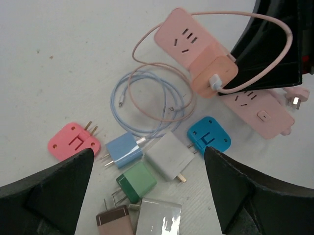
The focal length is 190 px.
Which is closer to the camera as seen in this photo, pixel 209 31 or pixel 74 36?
pixel 74 36

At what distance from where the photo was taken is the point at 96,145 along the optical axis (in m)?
0.284

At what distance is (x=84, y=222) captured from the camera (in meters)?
0.258

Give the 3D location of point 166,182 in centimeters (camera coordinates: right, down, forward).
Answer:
(1.0, 9.8, 29.4)

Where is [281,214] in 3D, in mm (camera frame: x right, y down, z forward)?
(38, 30, 59)

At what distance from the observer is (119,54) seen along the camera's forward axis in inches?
14.60

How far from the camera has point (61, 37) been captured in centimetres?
36.6

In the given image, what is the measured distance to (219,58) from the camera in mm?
163

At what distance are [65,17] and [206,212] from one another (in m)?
0.450

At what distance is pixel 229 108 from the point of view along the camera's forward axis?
36.2 cm

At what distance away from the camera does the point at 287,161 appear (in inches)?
13.33

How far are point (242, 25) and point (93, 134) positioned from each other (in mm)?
423

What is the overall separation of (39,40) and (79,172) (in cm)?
34.6

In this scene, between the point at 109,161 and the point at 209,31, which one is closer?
the point at 109,161

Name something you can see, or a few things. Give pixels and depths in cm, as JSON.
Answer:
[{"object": "peach boxy charger plug", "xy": [213, 73], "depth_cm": 17.1}, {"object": "white block adapter", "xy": [169, 157], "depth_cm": 27.9}, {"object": "loose blue square adapter", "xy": [208, 134], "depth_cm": 31.8}]

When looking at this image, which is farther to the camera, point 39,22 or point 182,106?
point 39,22

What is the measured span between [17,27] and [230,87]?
405 mm

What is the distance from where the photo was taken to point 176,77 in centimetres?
37.1
